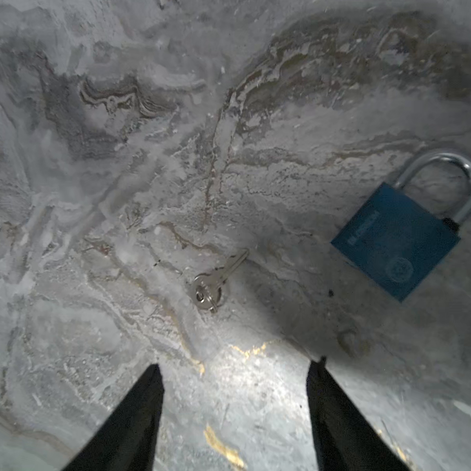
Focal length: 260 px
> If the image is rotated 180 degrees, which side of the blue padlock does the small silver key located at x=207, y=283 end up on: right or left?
right
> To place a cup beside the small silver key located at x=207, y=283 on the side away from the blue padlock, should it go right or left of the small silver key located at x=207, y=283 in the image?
left
